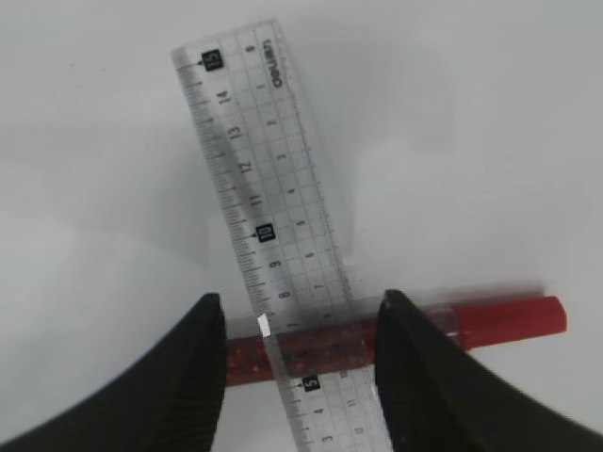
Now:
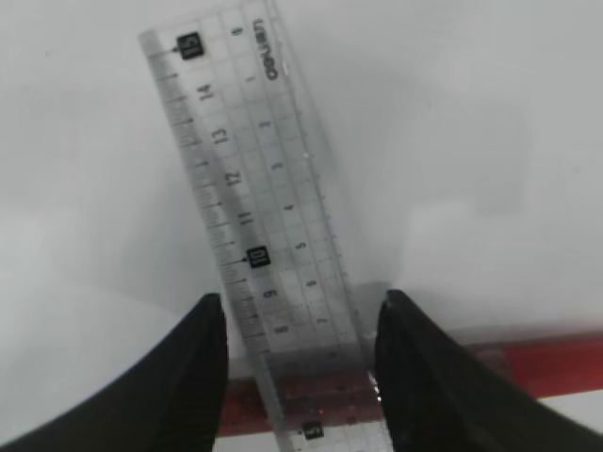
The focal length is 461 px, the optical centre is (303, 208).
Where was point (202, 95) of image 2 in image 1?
[220, 99]
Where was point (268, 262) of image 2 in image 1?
[273, 237]
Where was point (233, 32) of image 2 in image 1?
[247, 49]
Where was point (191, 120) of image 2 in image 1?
[212, 119]
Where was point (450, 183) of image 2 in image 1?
[421, 170]
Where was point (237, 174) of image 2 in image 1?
[249, 164]
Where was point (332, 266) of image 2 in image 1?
[326, 241]
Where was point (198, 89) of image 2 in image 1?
[218, 95]
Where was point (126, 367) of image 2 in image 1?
[150, 333]
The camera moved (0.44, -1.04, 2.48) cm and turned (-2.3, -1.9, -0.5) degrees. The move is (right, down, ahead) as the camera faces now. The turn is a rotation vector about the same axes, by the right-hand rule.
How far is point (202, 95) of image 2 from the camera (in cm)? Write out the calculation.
Same point in image 1: (220, 99)
Lens distortion: small
Corrected for the turn = (220, 99) rotated by (2.3, 1.9, 0.5) degrees = (236, 79)
Disparity in x = 236 - 202 = 34 px
Pixels from centre = 236 - 303 = -67 px
Depth = (focal length · move right - pixels from centre · move ahead) / disparity = (461 · 0.44 - (-67) · 2.48) / 34 = (202.84 - (-166.16)) / 34 = 369 / 34 = 10.9 cm
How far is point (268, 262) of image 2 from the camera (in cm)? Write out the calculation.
Same point in image 1: (273, 237)
Lens distortion: small
Corrected for the turn = (273, 237) rotated by (2.3, 1.9, 0.5) degrees = (288, 218)
Disparity in y = 218 - 262 = -44 px
Pixels from centre = 218 - 208 = 10 px
Depth = (focal length · move down - pixels from centre · move ahead) / disparity = (461 · (-1.04) - 10 · 2.48) / (-44) = (-479.44 - 24.8) / (-44) = -504.24 / (-44) = 11.5 cm
